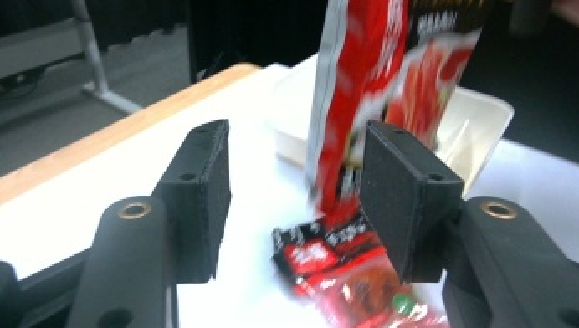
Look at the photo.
Of the two, the small red packet seen at x=355, y=290 and pixel x=420, y=82, which one is farther back? If it isn't there, say "n/a".
Answer:
the small red packet seen at x=355, y=290
Find the held bag. Give the pixel, then the depth in centimetres. If it isn't there, say "n/a".
Answer:
x=363, y=56, 17.9cm
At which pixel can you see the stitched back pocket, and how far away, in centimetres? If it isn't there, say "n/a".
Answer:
n/a
farther from camera: pixel x=109, y=251 than pixel x=390, y=193? Yes or no?
Answer:
no
Which is the more distant of pixel x=276, y=2 and pixel x=395, y=171?
Answer:
pixel x=276, y=2
